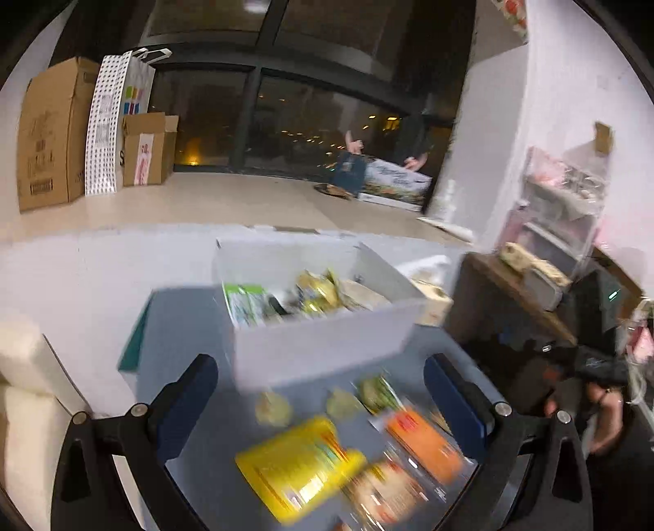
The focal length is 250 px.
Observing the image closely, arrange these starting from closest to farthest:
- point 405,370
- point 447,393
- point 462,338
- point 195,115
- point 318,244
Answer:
point 447,393
point 405,370
point 318,244
point 195,115
point 462,338

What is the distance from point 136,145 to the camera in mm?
465

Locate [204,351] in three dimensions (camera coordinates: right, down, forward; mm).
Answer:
(-171, 101, 329)

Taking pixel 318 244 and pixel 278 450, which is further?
pixel 318 244

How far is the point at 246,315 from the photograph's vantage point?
14.54 inches

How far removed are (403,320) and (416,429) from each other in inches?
6.35

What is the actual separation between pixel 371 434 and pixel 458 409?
25.3 centimetres

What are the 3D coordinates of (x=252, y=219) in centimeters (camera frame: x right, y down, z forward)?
(-13.3, -12.1, 46.0)

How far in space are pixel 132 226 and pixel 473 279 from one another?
101.7 cm

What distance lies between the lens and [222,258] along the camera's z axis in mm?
394

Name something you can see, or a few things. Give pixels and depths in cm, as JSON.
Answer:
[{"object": "grey table", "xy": [184, 326], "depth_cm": 35.6}, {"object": "yellow packet", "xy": [298, 466], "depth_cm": 21.2}, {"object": "white box", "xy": [323, 344], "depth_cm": 29.8}]

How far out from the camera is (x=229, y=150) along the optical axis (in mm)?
794

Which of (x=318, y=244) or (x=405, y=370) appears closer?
(x=405, y=370)

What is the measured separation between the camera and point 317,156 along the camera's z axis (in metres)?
0.929

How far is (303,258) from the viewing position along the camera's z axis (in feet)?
1.532

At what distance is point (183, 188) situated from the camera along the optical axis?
0.561m

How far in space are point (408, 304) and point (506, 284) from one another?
1.529 ft

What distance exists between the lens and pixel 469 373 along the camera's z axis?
1.319ft
